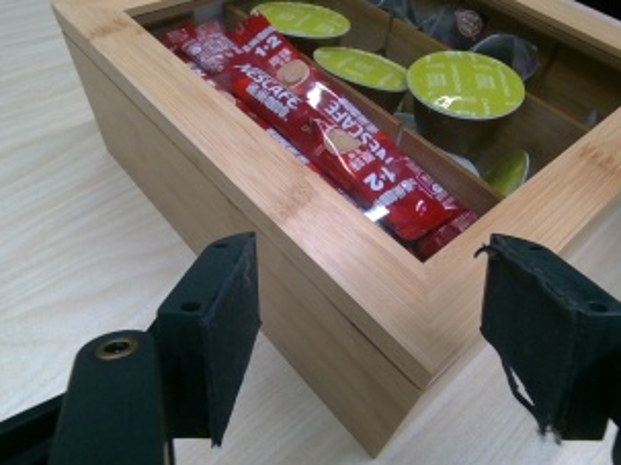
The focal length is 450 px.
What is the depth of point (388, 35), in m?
0.254
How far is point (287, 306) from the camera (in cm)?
16.1
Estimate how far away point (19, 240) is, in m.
0.223
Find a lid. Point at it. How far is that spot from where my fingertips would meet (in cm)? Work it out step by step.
Where the fingertips would meet: pixel (374, 275), depth ≈ 11.4 cm
Lid: pixel (464, 82), depth ≈ 20.0 cm
Forward = object depth - fingertip depth = 20.0 - 11.4 = 8.6 cm
Right of the fingertips ≈ 4.8 cm
Down from the fingertips ≈ -8.1 cm
Straight-line distance = √(forward² + right² + down²) = √(8.6² + 4.8² + (-8.1)²) = 12.8 cm
